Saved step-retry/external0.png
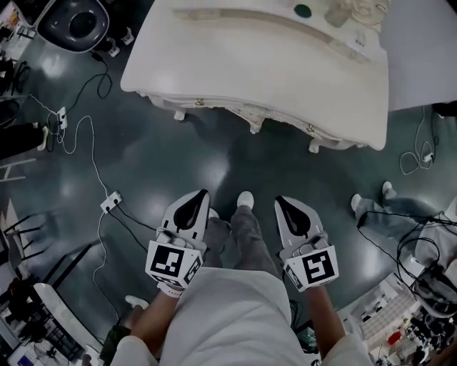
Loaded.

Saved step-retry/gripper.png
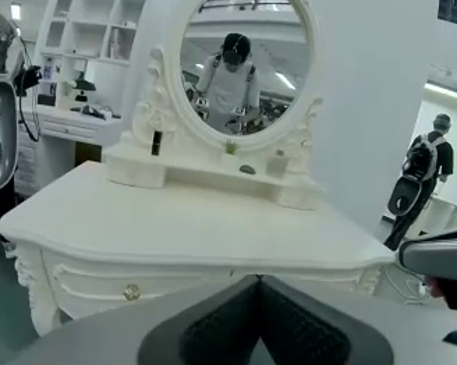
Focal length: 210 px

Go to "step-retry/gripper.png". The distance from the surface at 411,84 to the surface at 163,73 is 106.9 centimetres.
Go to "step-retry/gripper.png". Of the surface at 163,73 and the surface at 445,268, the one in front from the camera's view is the surface at 445,268.
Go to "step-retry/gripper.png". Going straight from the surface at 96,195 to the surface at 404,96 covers 124.8 centimetres.
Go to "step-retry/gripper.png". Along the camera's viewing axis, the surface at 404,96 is 71.9 centimetres out.
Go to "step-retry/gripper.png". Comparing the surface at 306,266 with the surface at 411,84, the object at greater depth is the surface at 411,84.
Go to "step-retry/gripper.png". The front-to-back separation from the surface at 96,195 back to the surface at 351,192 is 36.4 centimetres.
